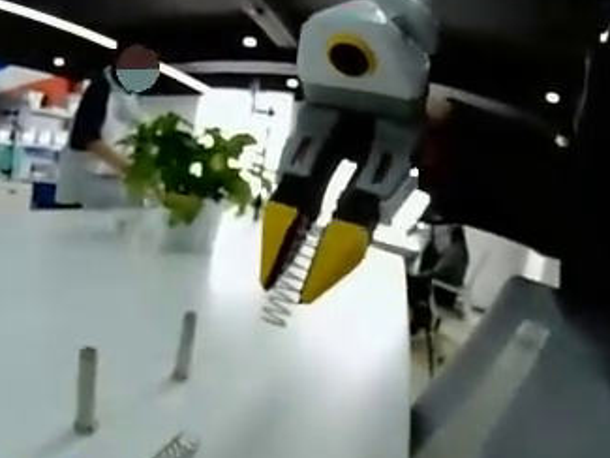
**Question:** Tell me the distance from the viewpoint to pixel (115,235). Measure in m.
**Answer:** That's 0.936 m.

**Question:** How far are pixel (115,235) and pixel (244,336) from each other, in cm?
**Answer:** 65.1 cm or so.

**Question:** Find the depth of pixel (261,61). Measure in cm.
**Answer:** Depth: 459.1 cm.

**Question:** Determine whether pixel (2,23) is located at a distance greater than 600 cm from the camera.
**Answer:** No.

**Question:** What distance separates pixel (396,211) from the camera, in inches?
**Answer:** Roughly 8.9 in.

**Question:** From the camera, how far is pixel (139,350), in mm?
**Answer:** I'd estimate 341 mm.

